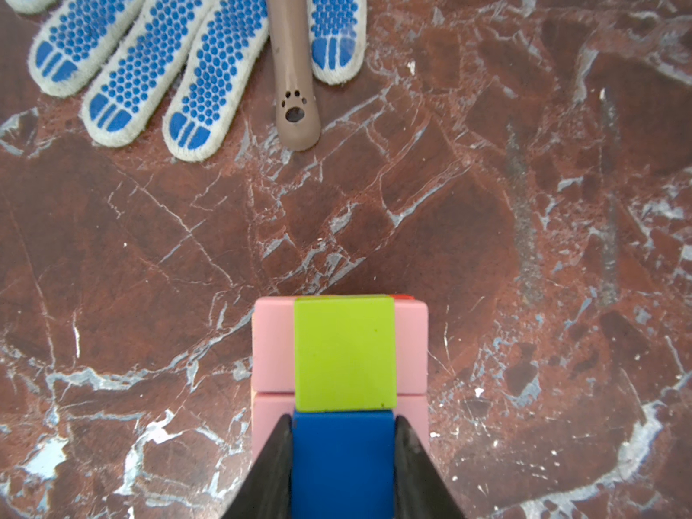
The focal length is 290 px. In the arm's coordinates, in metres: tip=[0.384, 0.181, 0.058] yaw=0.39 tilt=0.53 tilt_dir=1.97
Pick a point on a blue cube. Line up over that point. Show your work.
Blue cube: pixel (342, 462)
Going straight down, the gripper lands at: (336, 429)
Error right in the image: about 0.002 m
Error up in the image: about -0.004 m
Image right, in the arm's axes = (cos(yaw), sin(yaw)) = (cos(0.39), sin(0.39)) = (0.925, 0.380)
Image up, in the arm's axes = (-sin(yaw), cos(yaw)) = (-0.380, 0.925)
Move = error right * image right + error up * image up = 0.002 * (0.925, 0.380) + (-0.004) * (-0.380, 0.925) = (0.003, -0.003) m
Target = tip + move = (0.384, 0.181) + (0.003, -0.003) = (0.387, 0.178) m
Distance to move = sqrt(0.003^2 + (-0.003)^2) = 0.004 m
Lined up already (within 0.02 m)? 0.004 < 0.02, so yes
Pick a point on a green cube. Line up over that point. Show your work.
Green cube: pixel (344, 353)
Going straight down, the gripper lands at: (336, 429)
Error right in the image: about 0.003 m
Error up in the image: about 0.025 m
Image right, in the arm's axes = (cos(yaw), sin(yaw)) = (cos(0.39), sin(0.39)) = (0.925, 0.380)
Image up, in the arm's axes = (-sin(yaw), cos(yaw)) = (-0.380, 0.925)
Move = error right * image right + error up * image up = 0.003 * (0.925, 0.380) + 0.025 * (-0.380, 0.925) = (-0.007, 0.024) m
Target = tip + move = (0.384, 0.181) + (-0.007, 0.024) = (0.377, 0.205) m
Distance to move = sqrt((-0.007)^2 + 0.024^2) = 0.025 m
Lined up already (within 0.02 m)? 0.025 >= 0.02, so no
